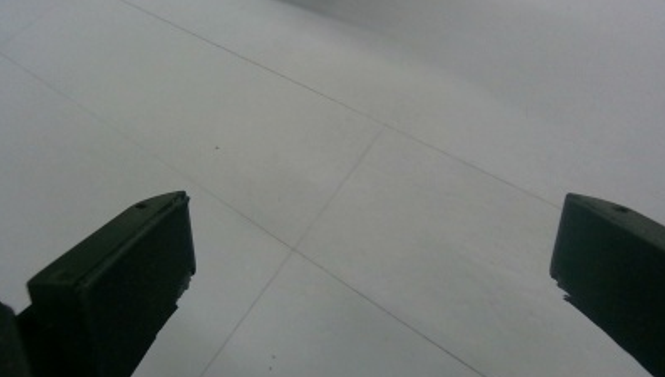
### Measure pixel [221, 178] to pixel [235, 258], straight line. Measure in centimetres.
I'd say 5.1 centimetres.

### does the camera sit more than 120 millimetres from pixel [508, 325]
Yes

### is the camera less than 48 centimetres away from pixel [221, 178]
Yes

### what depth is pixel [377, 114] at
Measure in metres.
Approximately 0.225 metres.

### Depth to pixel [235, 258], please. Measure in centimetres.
19.4 centimetres from the camera.

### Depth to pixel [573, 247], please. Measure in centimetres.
I'd say 8.4 centimetres.

